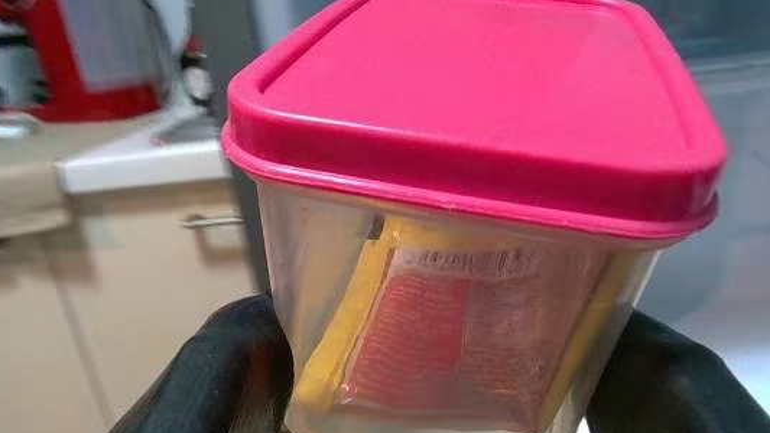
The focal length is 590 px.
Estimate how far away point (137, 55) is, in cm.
102.0
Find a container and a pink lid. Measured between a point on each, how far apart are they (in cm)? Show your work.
Container: pixel (477, 158), depth ≈ 6.3 cm
Pink lid: pixel (506, 103), depth ≈ 7.6 cm
Difference in the image plane ≈ 1.1 cm
Depth difference = 7.6 - 6.3 = 1.3 cm
Straight-line distance = √(difference in the image plane² + depth difference²) = √(1.1² + 1.3²) = 1.7 cm
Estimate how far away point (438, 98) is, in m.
0.07
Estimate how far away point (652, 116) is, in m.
0.07
